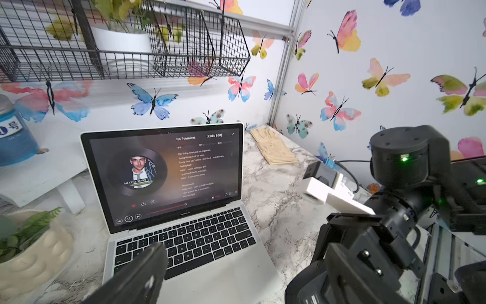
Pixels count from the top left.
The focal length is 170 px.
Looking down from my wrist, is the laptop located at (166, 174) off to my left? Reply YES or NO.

YES

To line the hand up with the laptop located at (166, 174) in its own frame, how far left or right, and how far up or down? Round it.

7 in to the left and 4 in down

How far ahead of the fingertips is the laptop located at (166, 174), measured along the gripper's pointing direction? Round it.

10 in

